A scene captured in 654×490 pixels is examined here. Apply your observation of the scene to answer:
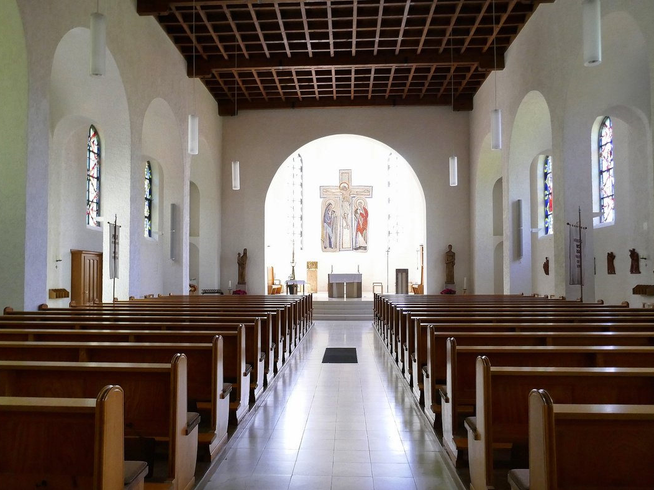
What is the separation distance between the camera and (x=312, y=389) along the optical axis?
5.40 m

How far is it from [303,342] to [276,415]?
16.0 feet

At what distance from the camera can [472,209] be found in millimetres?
15031

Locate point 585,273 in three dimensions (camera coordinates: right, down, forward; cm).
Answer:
(383, 42, 848)

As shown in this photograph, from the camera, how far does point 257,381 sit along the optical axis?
15.8 ft

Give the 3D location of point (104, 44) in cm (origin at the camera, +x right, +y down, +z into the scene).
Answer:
(-241, -216, 607)

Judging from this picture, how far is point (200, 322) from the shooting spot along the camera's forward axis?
4.81m

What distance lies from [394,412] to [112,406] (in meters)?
3.19

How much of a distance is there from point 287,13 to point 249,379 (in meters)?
7.64

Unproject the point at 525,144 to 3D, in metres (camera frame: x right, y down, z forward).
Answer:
(3.98, -2.02, 11.46)

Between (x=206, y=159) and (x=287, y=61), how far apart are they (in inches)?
144

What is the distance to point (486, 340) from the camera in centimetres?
384

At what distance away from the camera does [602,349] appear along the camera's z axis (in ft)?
9.75

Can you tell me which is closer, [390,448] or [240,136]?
[390,448]

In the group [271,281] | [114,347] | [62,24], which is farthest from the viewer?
[271,281]

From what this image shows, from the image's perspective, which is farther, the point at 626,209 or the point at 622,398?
the point at 626,209

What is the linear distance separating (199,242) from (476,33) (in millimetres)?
8628

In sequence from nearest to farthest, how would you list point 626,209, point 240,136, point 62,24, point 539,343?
1. point 539,343
2. point 62,24
3. point 626,209
4. point 240,136

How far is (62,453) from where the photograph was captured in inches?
72.6

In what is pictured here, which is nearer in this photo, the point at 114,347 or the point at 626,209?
the point at 114,347

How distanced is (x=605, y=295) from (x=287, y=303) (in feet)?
21.2

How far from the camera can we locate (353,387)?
18.2ft

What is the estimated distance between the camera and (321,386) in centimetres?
555
